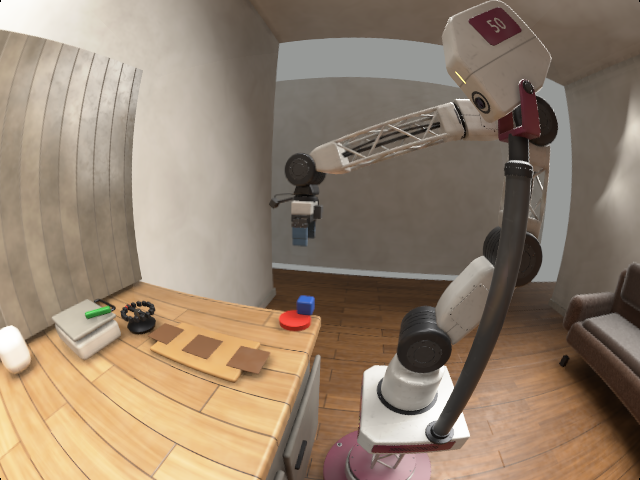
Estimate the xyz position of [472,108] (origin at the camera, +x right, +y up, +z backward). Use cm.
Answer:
(34.7, 30.0, -41.3)

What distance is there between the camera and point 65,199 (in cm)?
48.1

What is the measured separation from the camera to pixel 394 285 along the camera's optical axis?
3282mm

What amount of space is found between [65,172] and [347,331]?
2.33 meters

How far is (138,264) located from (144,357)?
0.58 m

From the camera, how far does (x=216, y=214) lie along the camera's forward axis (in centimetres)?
162.4

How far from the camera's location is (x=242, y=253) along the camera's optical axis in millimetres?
2075

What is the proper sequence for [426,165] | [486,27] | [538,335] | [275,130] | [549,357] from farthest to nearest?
[275,130] → [426,165] → [538,335] → [549,357] → [486,27]

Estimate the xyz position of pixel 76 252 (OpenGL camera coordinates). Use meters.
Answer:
(-0.873, -0.045, -0.544)

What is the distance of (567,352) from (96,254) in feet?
11.78

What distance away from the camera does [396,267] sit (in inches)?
149.52

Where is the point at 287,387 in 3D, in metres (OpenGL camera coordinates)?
(-0.071, -0.322, -0.454)

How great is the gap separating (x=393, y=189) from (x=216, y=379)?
356.4 centimetres

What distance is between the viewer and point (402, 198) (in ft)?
11.65

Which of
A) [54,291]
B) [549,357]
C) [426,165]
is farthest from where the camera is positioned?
[426,165]

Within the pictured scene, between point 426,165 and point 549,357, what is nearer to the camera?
point 549,357

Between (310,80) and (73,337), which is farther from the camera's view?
(310,80)

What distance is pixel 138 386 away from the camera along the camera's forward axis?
363 millimetres

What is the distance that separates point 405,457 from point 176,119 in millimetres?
2126

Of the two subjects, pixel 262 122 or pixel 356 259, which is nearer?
pixel 262 122

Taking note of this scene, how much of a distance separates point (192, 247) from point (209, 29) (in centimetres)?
152.3

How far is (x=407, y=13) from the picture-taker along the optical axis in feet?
4.89

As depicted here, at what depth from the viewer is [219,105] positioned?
1447mm
